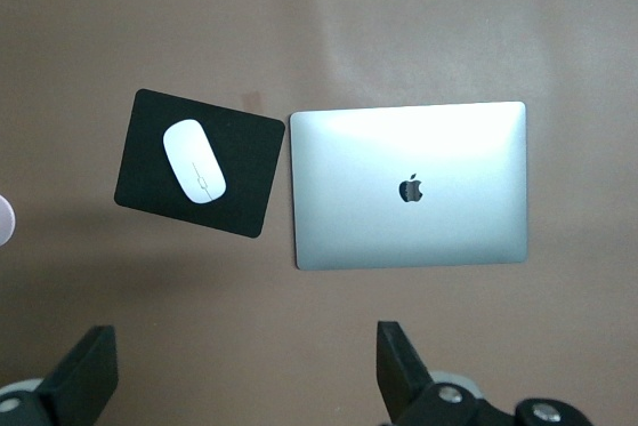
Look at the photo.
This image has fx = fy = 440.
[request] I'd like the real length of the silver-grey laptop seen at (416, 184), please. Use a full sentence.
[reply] Judging from the image, the silver-grey laptop seen at (416, 184) is about 30.3 centimeters long.
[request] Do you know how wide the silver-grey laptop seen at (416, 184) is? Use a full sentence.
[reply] The estimated width of the silver-grey laptop seen at (416, 184) is 20.8 centimeters.
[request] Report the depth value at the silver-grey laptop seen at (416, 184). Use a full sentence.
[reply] The distance from the camera to the silver-grey laptop seen at (416, 184) is 57.8 centimeters.
